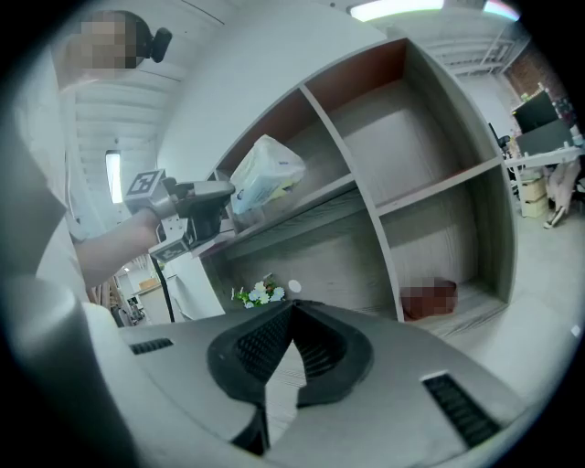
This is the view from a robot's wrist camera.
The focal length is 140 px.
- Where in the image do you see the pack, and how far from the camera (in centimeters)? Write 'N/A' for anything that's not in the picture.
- x=268, y=172, 20 centimetres
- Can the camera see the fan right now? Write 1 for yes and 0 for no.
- 0
